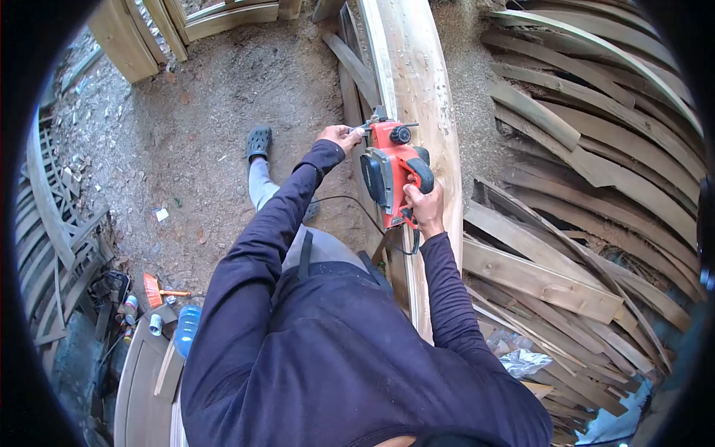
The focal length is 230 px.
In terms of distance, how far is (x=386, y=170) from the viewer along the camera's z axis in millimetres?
469

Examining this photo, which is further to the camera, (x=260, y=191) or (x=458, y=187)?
(x=260, y=191)

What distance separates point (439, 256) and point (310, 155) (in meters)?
0.317

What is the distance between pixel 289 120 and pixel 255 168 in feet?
1.109

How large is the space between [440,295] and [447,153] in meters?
0.414

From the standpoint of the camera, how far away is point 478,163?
1.494m

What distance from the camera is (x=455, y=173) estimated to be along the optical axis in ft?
2.133

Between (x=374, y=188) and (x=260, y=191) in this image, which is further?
(x=260, y=191)

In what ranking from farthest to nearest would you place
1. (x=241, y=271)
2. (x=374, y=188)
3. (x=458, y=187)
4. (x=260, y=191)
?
(x=260, y=191)
(x=458, y=187)
(x=374, y=188)
(x=241, y=271)

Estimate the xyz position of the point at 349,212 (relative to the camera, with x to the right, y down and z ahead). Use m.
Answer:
(-0.099, -0.119, 1.406)

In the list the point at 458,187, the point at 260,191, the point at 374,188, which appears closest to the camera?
the point at 374,188

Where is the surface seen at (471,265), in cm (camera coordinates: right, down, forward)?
(68.9, 21.7, 138.2)

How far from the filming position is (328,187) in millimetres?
1295

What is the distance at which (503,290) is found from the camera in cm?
150.5

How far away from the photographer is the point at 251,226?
32.7 centimetres

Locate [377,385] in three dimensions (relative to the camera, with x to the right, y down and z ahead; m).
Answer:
(0.010, 0.142, 0.178)

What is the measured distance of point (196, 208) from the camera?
103.0 cm

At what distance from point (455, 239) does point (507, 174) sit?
4.101 ft

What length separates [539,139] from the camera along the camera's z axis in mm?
1081

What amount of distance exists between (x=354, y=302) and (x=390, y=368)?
15.3cm

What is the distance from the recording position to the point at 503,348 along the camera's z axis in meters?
1.358

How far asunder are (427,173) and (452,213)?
0.315 m
